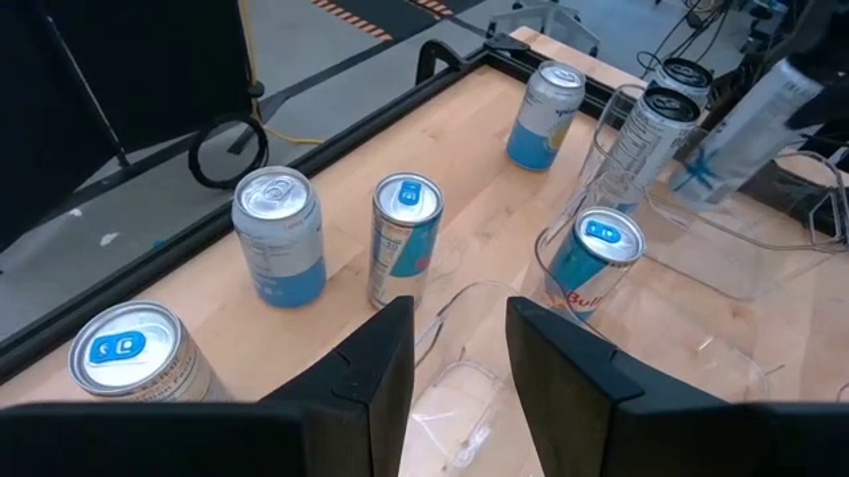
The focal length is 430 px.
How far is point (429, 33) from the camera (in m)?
2.65
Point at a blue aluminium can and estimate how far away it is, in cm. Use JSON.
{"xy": [602, 247], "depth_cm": 30.5}
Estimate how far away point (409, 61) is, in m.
2.40
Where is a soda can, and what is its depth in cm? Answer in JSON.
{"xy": [275, 200], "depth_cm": 31.2}
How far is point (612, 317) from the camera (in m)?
0.44
